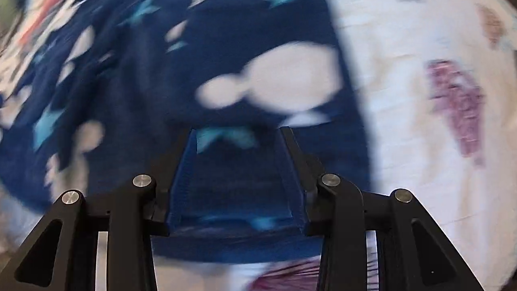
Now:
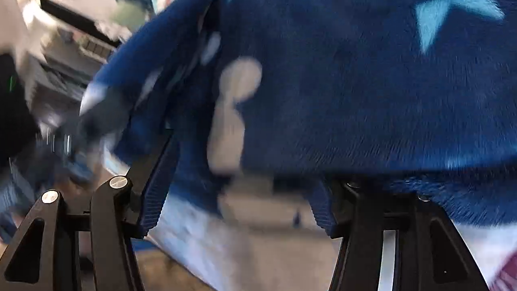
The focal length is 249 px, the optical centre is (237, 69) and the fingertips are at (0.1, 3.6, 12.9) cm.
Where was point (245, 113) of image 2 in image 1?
[90, 161]
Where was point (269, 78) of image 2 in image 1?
[108, 141]
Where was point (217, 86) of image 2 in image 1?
[74, 135]
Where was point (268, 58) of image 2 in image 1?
[110, 127]
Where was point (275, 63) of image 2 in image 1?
[114, 132]
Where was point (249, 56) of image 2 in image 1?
[99, 121]
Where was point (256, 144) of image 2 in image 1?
[95, 185]
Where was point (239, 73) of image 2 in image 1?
[89, 131]
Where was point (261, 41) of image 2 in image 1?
[108, 113]
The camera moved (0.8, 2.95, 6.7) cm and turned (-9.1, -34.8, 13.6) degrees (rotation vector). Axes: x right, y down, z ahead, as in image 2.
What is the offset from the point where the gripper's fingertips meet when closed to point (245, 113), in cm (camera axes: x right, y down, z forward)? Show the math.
Same point in image 1: (90, 161)
Lens distortion: too large to triangulate
Depth by eye ≈ 12.9 cm
Right of the camera = (x - centre x) × depth / focal length = (245 - 237) × 12.9 / 249 = 0.4 cm
Down from the camera = (y - centre y) × depth / focal length = (113 - 69) × 12.9 / 249 = 2.3 cm
Offset = (right, down, depth) - fingertips = (0.4, 2.3, 12.9) - (0.1, 3.6, 12.9) = (0.3, -1.3, 0.0) cm
Is that point where the fingertips would close? maybe
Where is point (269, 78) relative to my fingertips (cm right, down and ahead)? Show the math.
Same point in image 1: (108, 141)
Lens distortion: too large to triangulate
Depth by eye ≈ 12.4 cm
Right of the camera = (x - centre x) × depth / focal length = (269 - 237) × 12.4 / 249 = 1.6 cm
Down from the camera = (y - centre y) × depth / focal length = (78 - 69) × 12.4 / 249 = 0.4 cm
Offset = (right, down, depth) - fingertips = (1.6, 0.4, 12.4) - (0.1, 3.6, 12.9) = (1.5, -3.2, -0.5) cm
Is that point where the fingertips would close? no
